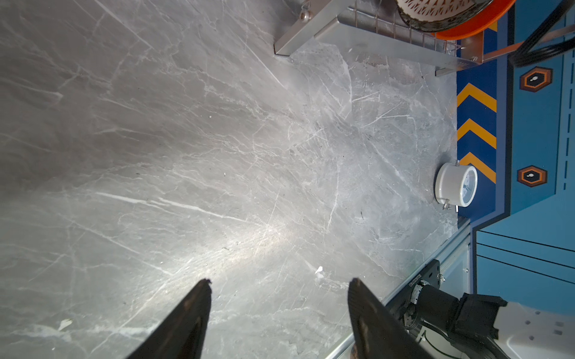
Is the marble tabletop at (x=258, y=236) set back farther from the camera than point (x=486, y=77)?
No
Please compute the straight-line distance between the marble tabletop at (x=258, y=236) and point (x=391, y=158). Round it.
The Euclidean distance from the marble tabletop at (x=258, y=236) to point (x=391, y=158) measures 27 cm.
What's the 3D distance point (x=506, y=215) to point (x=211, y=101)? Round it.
From point (x=506, y=215) to point (x=211, y=101) it is 73 cm.
